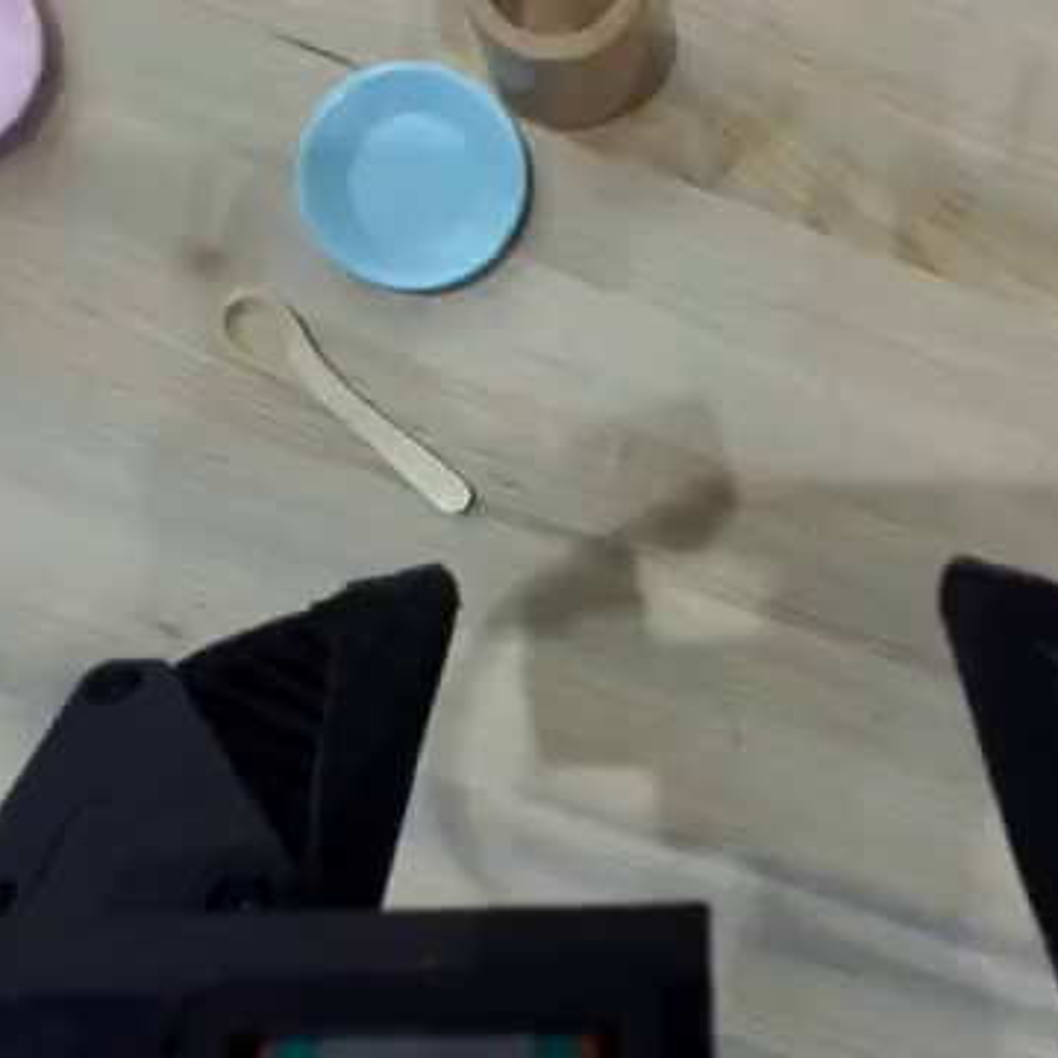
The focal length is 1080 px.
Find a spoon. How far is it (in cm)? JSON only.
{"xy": [345, 398], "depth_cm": 38.1}
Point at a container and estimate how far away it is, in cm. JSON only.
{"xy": [574, 45], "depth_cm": 32.8}
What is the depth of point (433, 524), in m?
0.384
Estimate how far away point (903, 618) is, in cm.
38.9
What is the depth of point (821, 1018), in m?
0.387
